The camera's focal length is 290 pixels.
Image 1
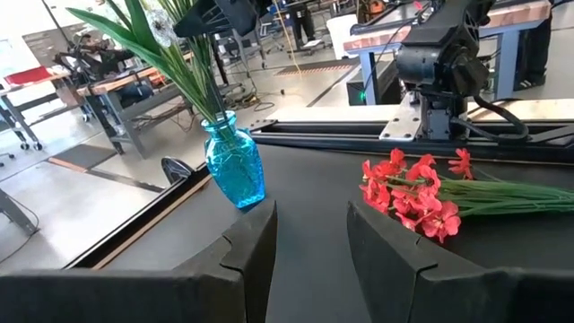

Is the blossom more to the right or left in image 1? left
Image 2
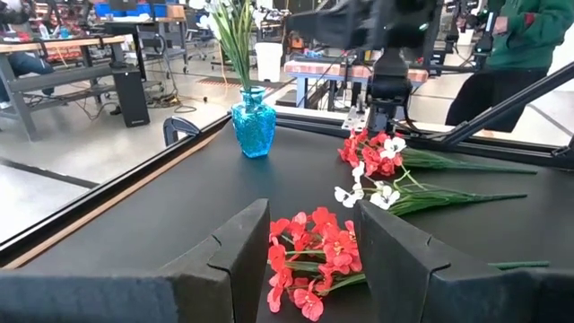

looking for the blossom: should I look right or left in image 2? right
